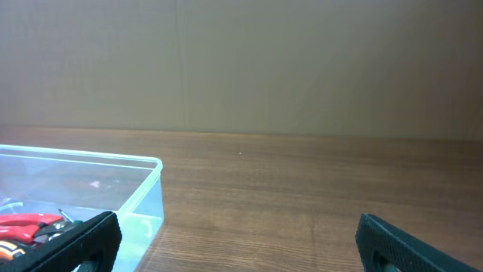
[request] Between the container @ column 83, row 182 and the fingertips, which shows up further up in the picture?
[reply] The container @ column 83, row 182
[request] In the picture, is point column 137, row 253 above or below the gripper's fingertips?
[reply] Below
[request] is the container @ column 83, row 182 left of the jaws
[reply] Yes
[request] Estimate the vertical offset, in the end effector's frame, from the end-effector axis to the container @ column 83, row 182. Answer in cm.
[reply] 14.7 down
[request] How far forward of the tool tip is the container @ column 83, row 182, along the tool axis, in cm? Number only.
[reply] 23.2
